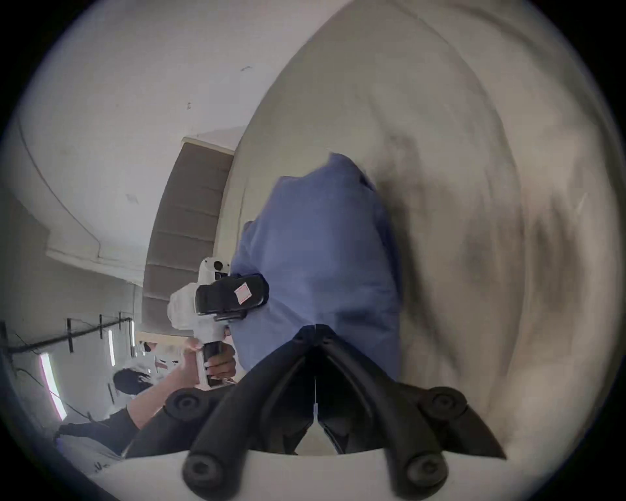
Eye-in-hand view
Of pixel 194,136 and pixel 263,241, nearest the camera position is pixel 263,241.
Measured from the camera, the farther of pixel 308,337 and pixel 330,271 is pixel 330,271.
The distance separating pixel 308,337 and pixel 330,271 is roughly 0.04 m.
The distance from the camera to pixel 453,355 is 0.07 m.
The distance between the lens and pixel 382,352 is 0.09 m.
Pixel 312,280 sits 0.13 m from the camera.
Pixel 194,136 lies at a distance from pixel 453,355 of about 1.43 m.
